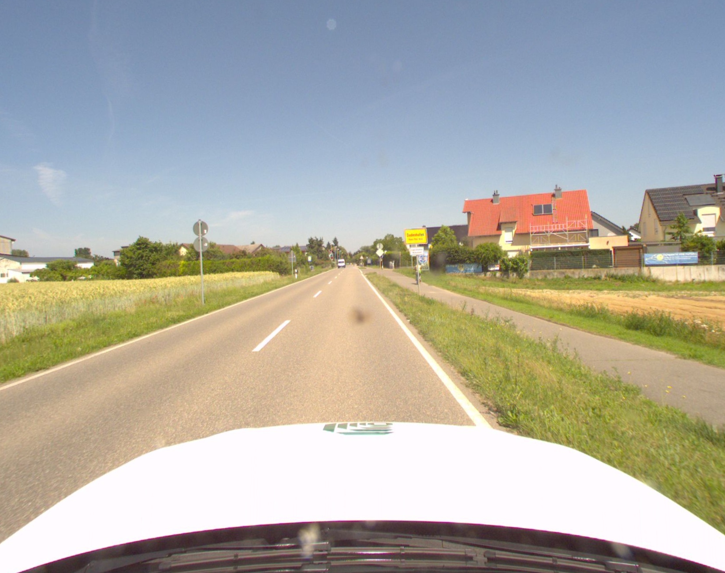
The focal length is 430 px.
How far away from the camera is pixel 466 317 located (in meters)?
11.8

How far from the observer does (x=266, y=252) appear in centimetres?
5854

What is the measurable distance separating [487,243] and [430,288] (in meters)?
18.6

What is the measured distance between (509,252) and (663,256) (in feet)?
55.7

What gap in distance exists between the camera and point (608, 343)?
9.87m

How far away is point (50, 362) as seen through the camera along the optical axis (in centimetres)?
730

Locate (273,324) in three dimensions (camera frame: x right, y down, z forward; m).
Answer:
(-2.32, 0.95, 11.05)

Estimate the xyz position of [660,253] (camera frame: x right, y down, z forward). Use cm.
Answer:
(2715, -305, 3970)

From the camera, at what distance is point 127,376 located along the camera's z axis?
6.22 m

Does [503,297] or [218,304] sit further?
[503,297]

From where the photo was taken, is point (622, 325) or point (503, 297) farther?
point (503, 297)

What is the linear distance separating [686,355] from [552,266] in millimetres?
37873

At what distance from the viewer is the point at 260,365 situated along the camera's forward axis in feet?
21.6

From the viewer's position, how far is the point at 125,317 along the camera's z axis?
43.4 ft

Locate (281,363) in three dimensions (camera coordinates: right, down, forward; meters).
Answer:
(-1.29, 1.18, 6.80)

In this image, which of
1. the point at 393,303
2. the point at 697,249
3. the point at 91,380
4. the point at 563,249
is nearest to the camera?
the point at 91,380

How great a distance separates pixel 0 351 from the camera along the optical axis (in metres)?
8.36

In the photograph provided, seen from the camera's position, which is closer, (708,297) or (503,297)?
(503,297)

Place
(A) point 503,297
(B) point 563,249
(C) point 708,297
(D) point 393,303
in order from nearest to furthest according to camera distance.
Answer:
(D) point 393,303, (A) point 503,297, (C) point 708,297, (B) point 563,249

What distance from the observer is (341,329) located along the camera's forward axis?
988 centimetres

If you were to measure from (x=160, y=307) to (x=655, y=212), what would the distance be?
57757 mm

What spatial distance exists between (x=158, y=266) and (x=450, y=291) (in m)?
52.1

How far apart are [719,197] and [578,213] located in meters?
14.8
